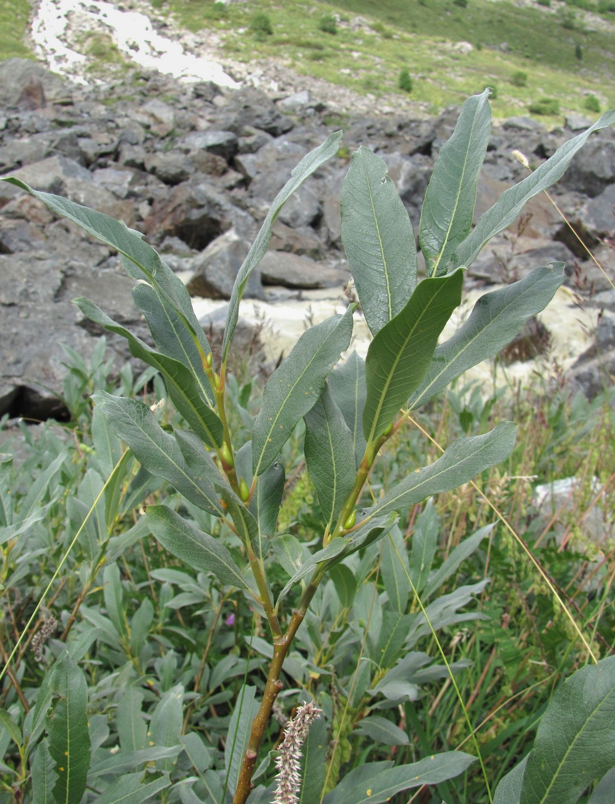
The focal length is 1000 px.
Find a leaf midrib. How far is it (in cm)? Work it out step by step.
Location: (457, 193)
Opposite edges: (433, 275), (478, 103)
Size in pixels = √((478 - 433)² + (275 - 103)²) = 178 px
Physical size ≈ 5.8 cm
Distance from the camera = focal length × physical size / size in pixels = 1000 × 5.8 / 178 = 32.6 cm
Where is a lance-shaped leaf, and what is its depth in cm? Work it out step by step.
Location: (267, 226)
Opposite edges: (222, 361), (336, 131)
Size in pixels = √((336 - 222)² + (361 - 131)²) = 257 px
Physical size ≈ 8.3 cm
Distance from the camera = focal length × physical size / size in pixels = 1000 × 8.3 / 257 = 32.3 cm
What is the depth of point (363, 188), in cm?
32.8
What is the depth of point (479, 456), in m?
0.317
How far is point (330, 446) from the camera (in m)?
0.335
